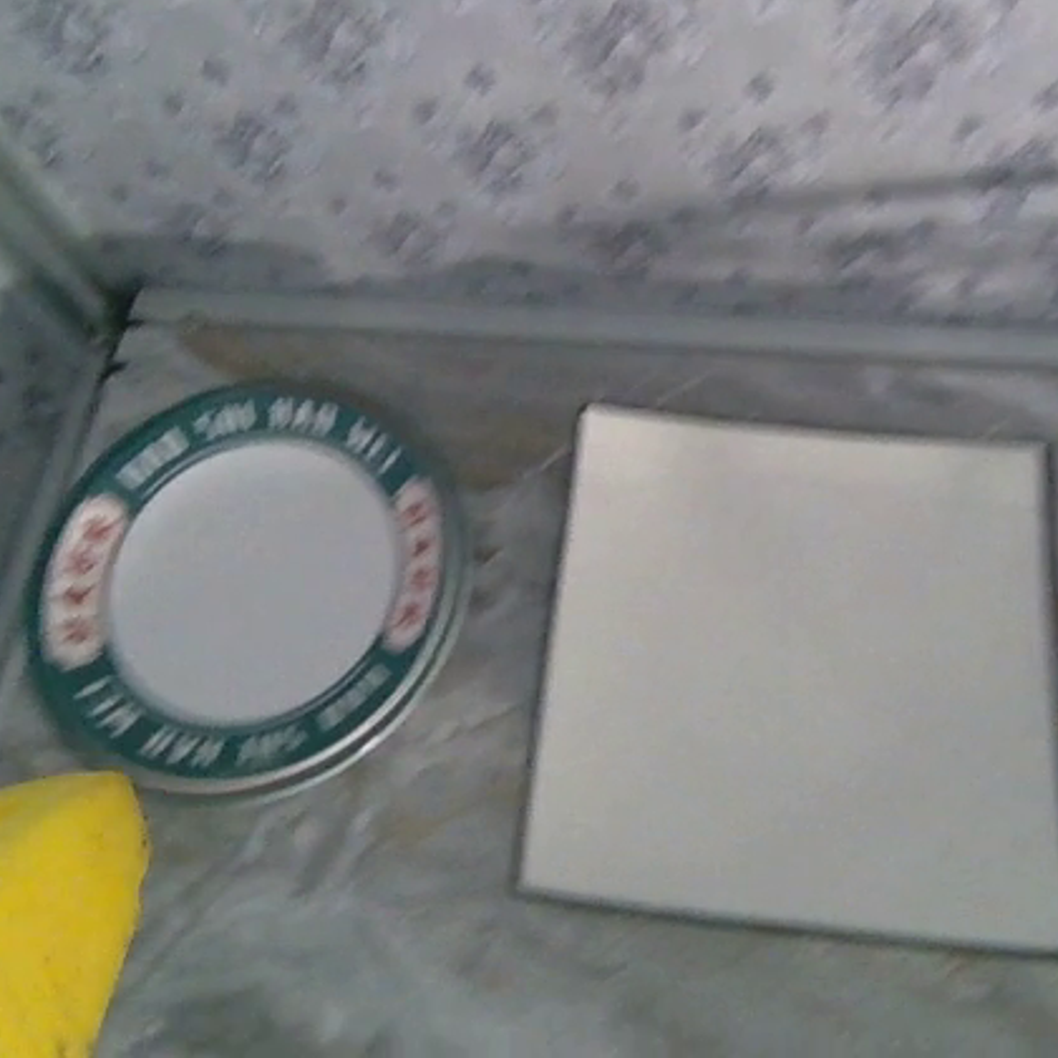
If an object sitting exactly at the photo's centre swapped places with the cream square plate at x=799, y=731, which way would the cream square plate at x=799, y=731 move, right or left? Format: JSON Answer: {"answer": "left"}
Going by the picture, should the round plate at x=245, y=598 be shifted left or right to make it more off-centre? Format: JSON Answer: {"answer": "left"}
Would the cream square plate at x=799, y=731 have to move rightward in the picture to reach its centre? Format: JSON Answer: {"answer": "no"}
